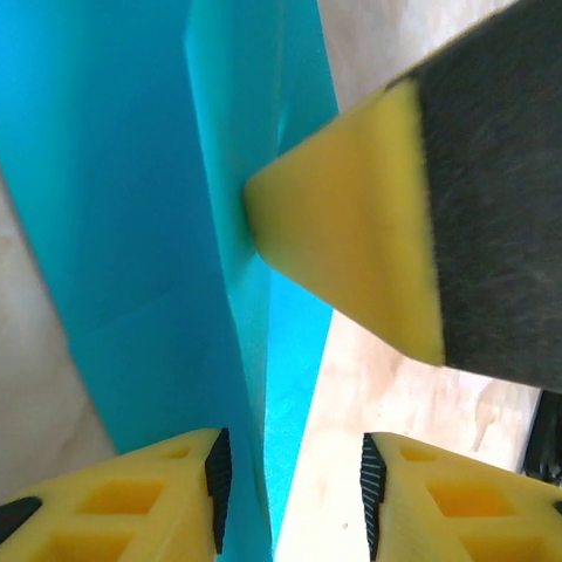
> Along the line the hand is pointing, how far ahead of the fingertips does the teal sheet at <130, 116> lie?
2.6 cm
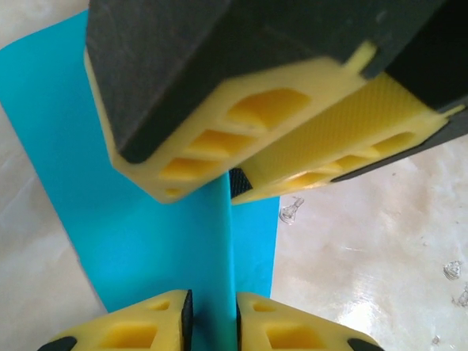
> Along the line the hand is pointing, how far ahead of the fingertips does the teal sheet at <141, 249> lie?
2.4 cm
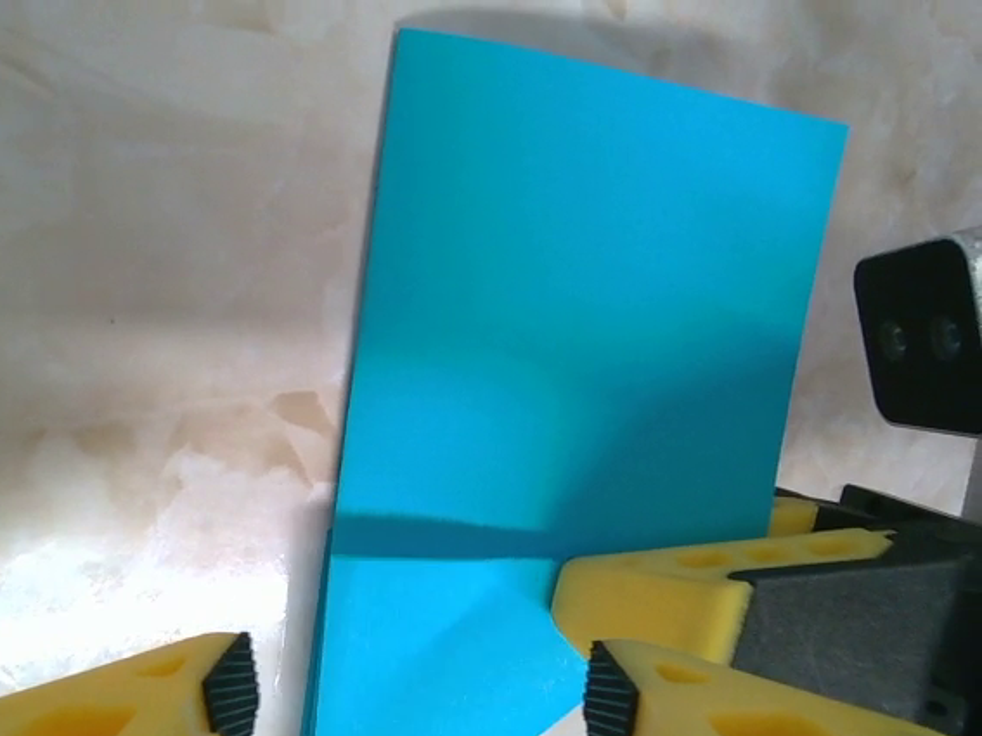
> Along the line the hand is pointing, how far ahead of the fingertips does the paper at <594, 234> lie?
7.7 cm
